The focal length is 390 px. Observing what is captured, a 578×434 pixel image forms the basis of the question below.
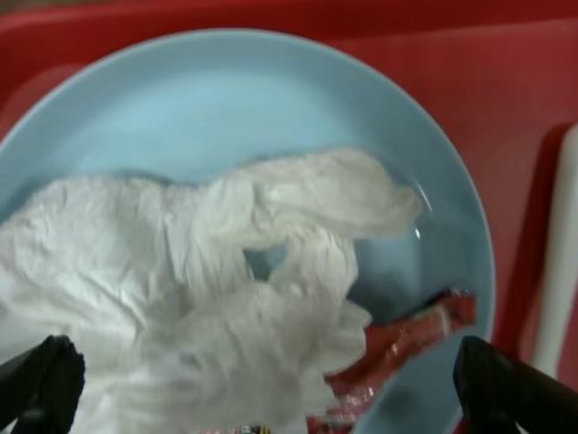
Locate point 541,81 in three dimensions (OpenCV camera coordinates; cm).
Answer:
(10.4, -5.6, 16.6)

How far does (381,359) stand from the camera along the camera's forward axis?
13.9cm

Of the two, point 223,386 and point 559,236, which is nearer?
point 223,386

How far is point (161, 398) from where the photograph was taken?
123 millimetres

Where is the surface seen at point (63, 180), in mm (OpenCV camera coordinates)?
(-76, -12, 127)

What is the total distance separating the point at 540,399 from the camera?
0.07 metres

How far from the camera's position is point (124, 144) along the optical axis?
13.2cm

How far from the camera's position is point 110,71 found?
12.2 cm

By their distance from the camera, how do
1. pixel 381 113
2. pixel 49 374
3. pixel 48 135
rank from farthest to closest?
pixel 381 113
pixel 48 135
pixel 49 374

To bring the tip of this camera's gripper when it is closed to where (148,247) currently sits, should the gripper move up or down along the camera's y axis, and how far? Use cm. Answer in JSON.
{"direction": "up", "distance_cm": 2.4}

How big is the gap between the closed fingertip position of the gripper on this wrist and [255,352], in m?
0.03

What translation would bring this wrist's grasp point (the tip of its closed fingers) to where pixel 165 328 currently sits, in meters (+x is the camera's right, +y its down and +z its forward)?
(-0.035, 0.003, 0.031)

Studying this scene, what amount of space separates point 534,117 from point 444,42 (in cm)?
5.1

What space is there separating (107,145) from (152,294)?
53 millimetres

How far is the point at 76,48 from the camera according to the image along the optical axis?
0.12m

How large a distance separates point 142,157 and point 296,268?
0.07 m

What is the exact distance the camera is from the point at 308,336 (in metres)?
0.13

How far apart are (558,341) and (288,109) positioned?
0.15m

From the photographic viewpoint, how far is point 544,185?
0.17 m

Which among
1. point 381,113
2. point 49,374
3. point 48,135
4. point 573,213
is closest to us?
point 49,374

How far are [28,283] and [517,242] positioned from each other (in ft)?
0.62

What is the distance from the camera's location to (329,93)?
5.65 inches

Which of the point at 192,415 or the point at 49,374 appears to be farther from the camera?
the point at 192,415

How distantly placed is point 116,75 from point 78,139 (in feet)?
0.08

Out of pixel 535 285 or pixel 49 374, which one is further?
pixel 535 285

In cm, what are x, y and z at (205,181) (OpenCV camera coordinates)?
(-3.1, -1.3, 14.1)

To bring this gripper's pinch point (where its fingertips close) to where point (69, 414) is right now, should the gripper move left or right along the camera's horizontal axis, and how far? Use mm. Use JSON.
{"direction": "left", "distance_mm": 45}
